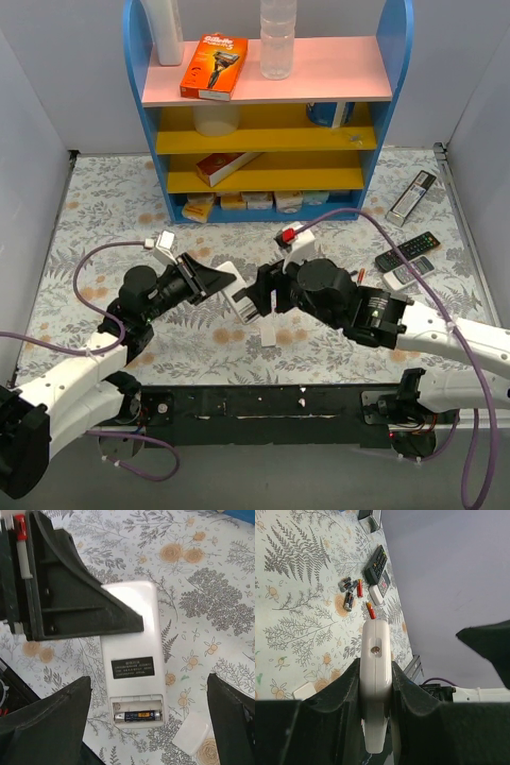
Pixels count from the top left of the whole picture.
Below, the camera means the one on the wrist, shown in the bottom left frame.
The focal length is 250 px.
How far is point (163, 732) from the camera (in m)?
0.351
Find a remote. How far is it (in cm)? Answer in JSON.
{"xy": [133, 655], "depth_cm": 21.5}
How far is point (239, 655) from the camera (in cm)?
35.1
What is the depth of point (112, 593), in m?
0.209
